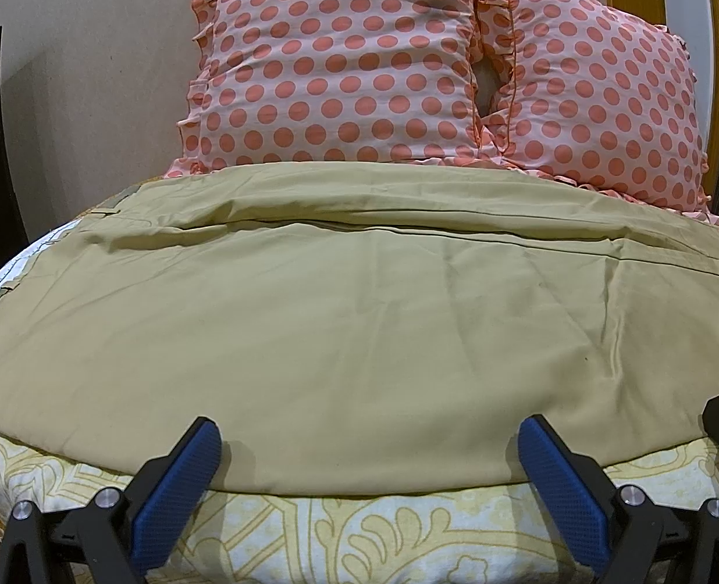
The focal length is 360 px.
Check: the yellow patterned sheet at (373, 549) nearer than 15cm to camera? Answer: Yep.
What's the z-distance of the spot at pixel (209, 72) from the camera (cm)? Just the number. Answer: 49
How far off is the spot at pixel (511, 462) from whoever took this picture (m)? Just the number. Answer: 0.10
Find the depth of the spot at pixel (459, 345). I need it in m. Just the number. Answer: 0.15
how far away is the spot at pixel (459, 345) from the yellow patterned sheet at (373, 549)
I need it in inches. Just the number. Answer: 4
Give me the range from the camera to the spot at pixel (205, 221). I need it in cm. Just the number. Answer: 27
